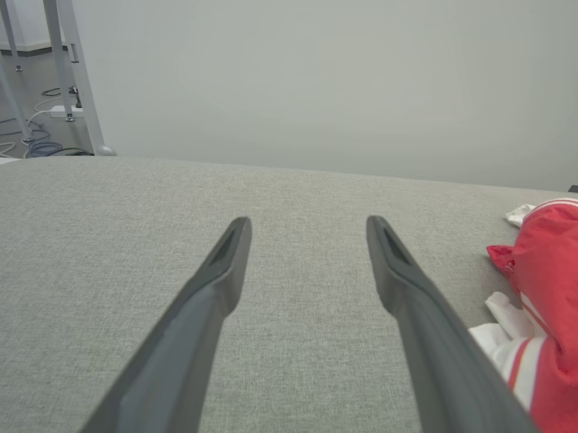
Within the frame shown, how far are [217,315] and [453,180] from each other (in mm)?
744

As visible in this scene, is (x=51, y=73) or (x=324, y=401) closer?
(x=324, y=401)

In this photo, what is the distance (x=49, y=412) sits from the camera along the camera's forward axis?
0.16 meters

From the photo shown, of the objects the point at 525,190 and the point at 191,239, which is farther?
the point at 525,190

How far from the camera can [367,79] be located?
1.816ft

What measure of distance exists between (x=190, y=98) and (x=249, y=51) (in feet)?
0.50

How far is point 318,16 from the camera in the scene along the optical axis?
1.618 ft

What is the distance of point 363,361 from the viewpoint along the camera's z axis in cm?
19.8

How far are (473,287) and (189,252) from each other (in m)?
0.25

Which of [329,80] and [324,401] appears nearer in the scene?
[324,401]

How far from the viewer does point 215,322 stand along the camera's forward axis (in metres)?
0.07

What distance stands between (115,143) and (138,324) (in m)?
0.59

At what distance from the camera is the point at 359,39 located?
51.2cm

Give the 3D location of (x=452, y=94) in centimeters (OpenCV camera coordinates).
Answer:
(32.6, -24.5, 56.6)

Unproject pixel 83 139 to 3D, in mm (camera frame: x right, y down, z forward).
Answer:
(-848, -318, 1205)

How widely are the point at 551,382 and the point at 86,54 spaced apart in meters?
0.78

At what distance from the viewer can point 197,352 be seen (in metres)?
0.07

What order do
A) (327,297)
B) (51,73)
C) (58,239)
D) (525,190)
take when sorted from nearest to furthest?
(327,297) → (58,239) → (525,190) → (51,73)

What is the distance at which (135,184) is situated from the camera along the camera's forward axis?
1.126ft

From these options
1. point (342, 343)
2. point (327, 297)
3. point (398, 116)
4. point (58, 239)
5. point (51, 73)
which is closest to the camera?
point (342, 343)

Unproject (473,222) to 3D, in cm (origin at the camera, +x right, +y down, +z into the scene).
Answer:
(22.3, 0.8, 34.8)

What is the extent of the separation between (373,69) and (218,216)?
43.6 centimetres

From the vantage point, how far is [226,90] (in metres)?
0.58
